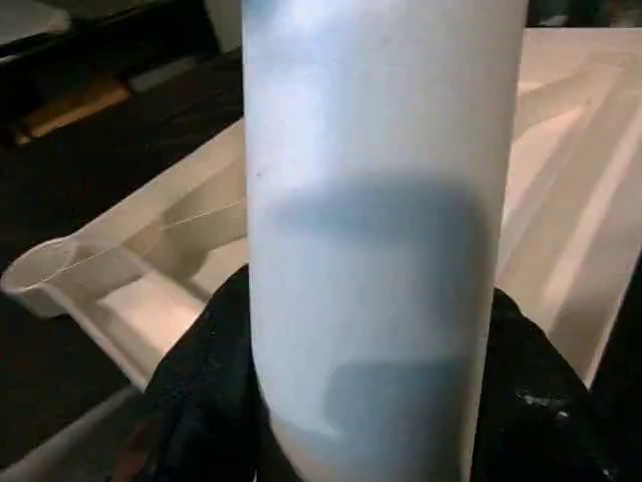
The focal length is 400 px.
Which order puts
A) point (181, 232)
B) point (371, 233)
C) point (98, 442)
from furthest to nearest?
point (181, 232) → point (98, 442) → point (371, 233)

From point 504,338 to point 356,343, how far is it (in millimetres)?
31

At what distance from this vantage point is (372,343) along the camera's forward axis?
2.37 inches

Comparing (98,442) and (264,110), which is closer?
(264,110)

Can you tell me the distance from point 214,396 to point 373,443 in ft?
0.089

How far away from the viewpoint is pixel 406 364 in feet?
0.201

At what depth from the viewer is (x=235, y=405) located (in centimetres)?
6.5

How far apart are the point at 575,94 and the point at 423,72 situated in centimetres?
42.7

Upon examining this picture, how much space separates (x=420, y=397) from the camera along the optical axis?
0.206 feet

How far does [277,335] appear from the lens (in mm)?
65

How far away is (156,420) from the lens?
0.188ft

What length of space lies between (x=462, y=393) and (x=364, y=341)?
0.070 feet

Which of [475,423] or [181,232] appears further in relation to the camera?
[181,232]

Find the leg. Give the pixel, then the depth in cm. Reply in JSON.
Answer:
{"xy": [371, 221], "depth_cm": 5.7}

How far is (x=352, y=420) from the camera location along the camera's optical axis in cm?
6.3

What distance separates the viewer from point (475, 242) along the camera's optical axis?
61 millimetres

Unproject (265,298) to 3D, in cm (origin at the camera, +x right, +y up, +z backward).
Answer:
(-0.9, -1.0, -6.6)

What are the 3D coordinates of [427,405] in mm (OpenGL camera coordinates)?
(18, -27, -64)
